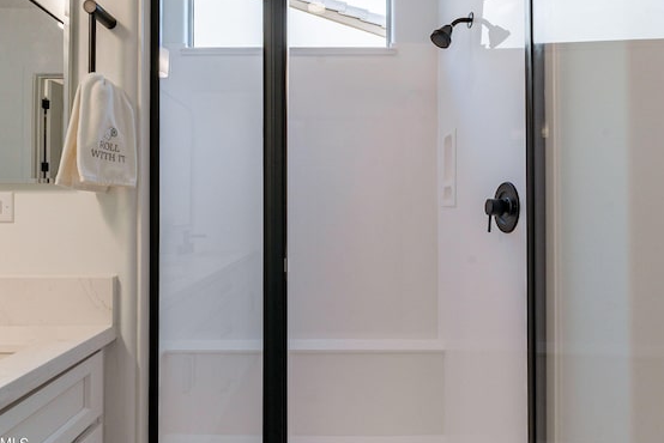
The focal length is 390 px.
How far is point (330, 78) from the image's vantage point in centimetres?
233

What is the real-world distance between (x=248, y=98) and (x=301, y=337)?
155 centimetres

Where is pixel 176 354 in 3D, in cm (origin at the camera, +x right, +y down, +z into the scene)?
(-51, 44, 129)

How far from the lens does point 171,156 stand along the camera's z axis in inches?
50.9

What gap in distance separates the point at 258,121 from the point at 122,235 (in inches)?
22.1

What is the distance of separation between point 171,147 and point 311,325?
148cm

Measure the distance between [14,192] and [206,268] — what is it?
617mm

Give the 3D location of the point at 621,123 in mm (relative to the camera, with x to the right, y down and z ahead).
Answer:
(624, -211, 847)

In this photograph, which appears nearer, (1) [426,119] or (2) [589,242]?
(2) [589,242]

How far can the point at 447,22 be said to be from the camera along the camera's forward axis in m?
2.16

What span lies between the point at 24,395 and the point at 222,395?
0.64m

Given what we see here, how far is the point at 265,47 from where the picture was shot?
4.13 ft

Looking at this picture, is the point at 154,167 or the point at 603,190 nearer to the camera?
the point at 603,190

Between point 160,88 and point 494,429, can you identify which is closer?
point 160,88

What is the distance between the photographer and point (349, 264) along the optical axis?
2.41m

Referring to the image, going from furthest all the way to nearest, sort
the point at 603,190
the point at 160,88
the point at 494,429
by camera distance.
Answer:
the point at 494,429, the point at 160,88, the point at 603,190

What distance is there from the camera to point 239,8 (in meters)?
1.38

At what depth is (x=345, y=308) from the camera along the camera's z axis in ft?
7.89

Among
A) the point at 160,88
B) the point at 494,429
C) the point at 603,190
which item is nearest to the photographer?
the point at 603,190

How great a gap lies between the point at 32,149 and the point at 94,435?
2.85ft

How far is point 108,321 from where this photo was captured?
45.7 inches

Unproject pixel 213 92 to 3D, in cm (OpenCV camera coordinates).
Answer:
(-41, -45, 135)

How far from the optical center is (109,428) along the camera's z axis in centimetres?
118
